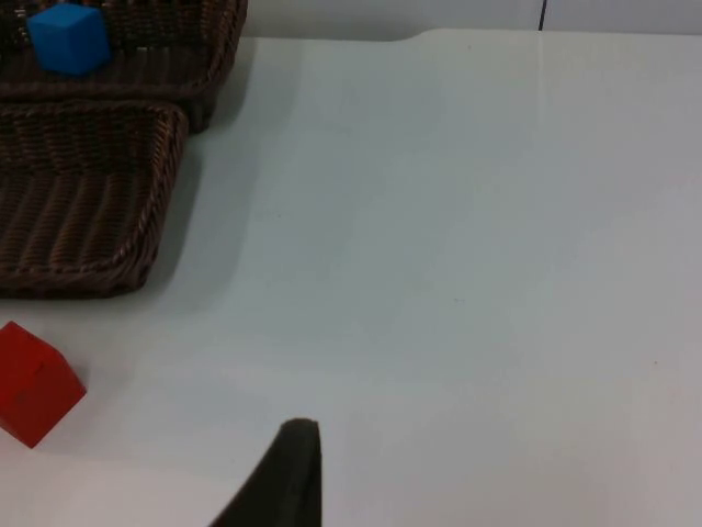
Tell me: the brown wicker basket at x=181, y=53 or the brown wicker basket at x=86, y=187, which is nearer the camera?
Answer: Between the brown wicker basket at x=181, y=53 and the brown wicker basket at x=86, y=187, the one that comes first in depth is the brown wicker basket at x=86, y=187.
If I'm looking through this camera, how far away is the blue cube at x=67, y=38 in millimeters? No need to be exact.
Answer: The distance from the camera to the blue cube at x=67, y=38 is 637 mm.
